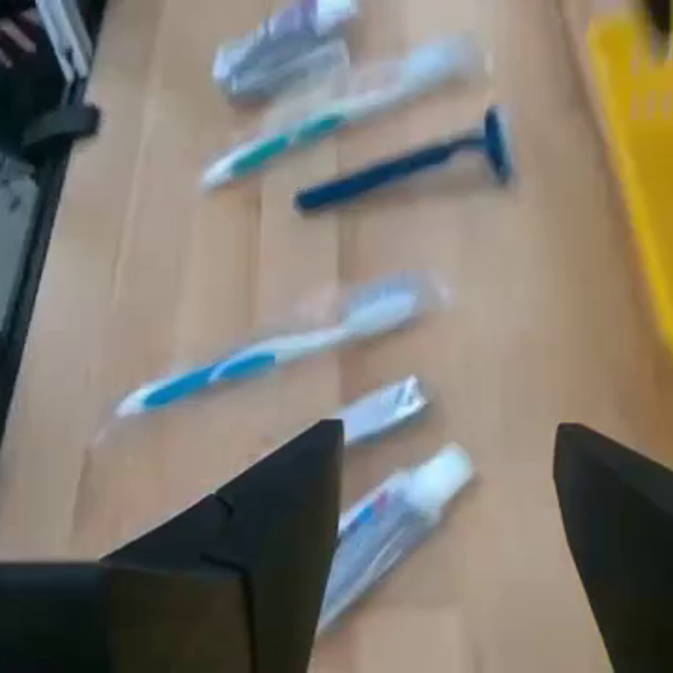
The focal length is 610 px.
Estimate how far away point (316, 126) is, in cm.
35.0
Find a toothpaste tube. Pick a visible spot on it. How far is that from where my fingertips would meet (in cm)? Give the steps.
Where the fingertips would meet: pixel (464, 444), depth: about 10.9 cm
Toothpaste tube: pixel (395, 515), depth: about 22.6 cm
Forward = object depth - fingertip depth = 22.6 - 10.9 = 11.7 cm
Right of the fingertips: about -1.4 cm
Down from the fingertips: about 4.6 cm
Straight-line distance = sqrt(forward^2 + right^2 + down^2) = sqrt(11.7^2 + (-1.4)^2 + 4.6^2) = 12.6 cm
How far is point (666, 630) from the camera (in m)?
0.072
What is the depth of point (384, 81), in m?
0.352
